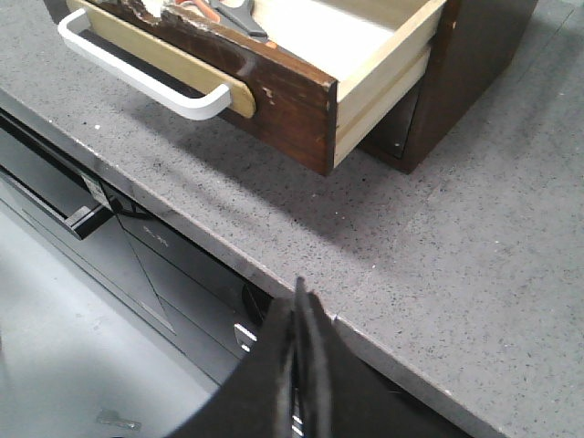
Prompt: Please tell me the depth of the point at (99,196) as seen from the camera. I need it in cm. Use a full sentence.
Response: Relative to the camera, the point at (99,196) sits at a depth of 64.3 cm.

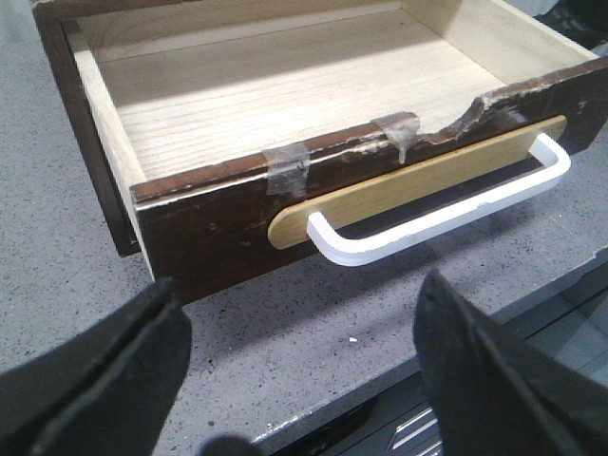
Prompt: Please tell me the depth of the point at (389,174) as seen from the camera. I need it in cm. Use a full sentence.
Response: Relative to the camera, the point at (389,174) sits at a depth of 23.9 cm.

